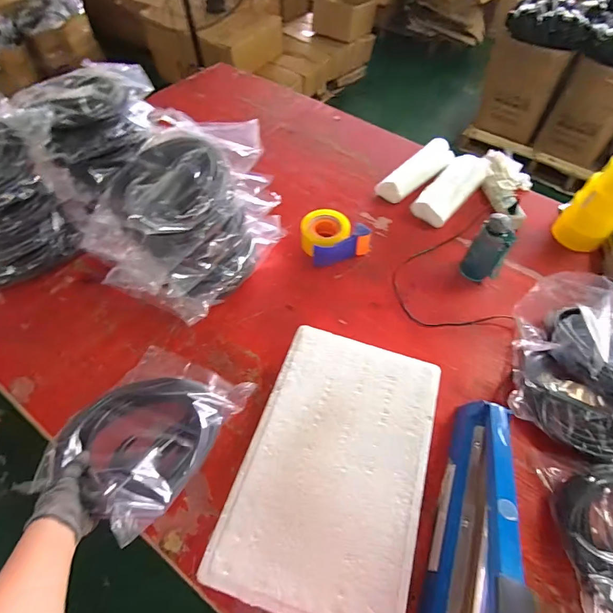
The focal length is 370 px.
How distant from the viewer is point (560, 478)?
0.61m

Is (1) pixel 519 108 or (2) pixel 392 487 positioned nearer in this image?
(2) pixel 392 487

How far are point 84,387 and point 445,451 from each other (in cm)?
67.2

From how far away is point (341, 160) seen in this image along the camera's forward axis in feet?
3.65

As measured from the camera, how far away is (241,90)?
1.25 meters

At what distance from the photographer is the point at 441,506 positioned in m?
0.60

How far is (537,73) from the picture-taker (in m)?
1.75

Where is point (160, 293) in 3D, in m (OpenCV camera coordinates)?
(-0.271, -0.025, 0.705)

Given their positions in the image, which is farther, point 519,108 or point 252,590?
point 519,108

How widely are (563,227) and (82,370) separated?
114.2 centimetres

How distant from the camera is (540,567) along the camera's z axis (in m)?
0.56

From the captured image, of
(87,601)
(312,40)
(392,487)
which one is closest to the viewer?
(392,487)

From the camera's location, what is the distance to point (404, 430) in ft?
2.04

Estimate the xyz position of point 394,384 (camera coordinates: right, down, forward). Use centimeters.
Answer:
(15.9, 14.0, 66.3)

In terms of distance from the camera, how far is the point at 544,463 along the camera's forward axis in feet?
2.10

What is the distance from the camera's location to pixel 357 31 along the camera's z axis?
2.15 meters

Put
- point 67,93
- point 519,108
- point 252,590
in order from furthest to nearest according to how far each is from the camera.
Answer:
point 519,108 > point 67,93 > point 252,590

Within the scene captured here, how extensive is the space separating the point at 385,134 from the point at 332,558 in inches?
43.55

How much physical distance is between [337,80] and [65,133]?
2.00 m

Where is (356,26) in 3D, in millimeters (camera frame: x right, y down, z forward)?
(300, -1668, 2143)

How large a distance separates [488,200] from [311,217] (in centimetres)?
49.1

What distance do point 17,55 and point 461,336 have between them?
89.37 inches
